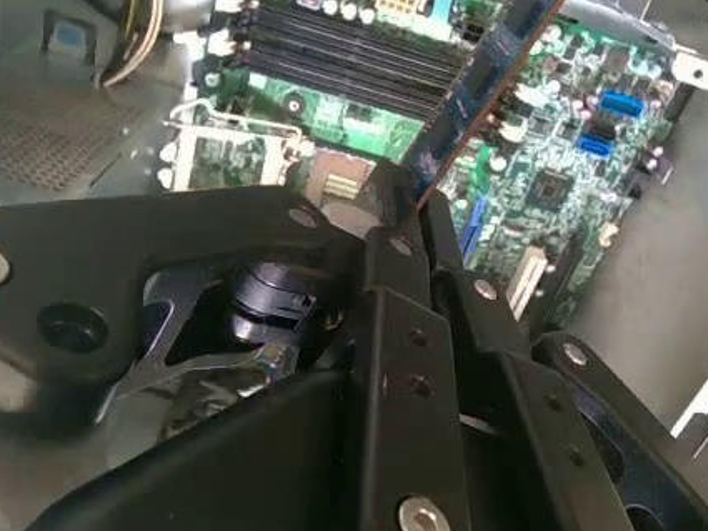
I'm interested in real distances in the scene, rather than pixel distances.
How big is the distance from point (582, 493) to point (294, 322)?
0.174 ft

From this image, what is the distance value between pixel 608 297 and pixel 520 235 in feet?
0.20

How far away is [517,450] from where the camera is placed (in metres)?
0.08

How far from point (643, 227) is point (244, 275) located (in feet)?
0.94

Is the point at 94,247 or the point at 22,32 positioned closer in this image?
the point at 94,247

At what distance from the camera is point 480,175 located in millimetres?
355

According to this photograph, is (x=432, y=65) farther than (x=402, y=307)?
Yes

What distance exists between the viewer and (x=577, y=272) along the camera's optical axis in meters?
0.38

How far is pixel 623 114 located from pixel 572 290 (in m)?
0.10

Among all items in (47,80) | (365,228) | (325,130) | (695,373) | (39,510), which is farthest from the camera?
(325,130)

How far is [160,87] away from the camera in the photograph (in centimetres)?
31.9

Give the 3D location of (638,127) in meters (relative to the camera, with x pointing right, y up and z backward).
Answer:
(0.150, 0.072, -0.335)

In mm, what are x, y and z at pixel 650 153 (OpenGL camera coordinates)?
(158, 60, -341)

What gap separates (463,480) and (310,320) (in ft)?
0.15

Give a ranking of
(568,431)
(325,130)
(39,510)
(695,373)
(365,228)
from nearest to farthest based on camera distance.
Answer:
(39,510) < (568,431) < (365,228) < (695,373) < (325,130)

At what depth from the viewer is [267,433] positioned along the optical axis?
0.07 meters

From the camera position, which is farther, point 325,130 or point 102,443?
point 325,130

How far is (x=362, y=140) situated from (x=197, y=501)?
0.30 metres

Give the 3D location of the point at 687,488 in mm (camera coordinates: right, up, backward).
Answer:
(46, -31, -90)

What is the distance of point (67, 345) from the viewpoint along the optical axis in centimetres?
7.1

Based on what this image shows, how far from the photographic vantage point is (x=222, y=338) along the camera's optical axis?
10.8 cm

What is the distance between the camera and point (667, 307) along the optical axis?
0.30 meters

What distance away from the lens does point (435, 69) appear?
322 mm
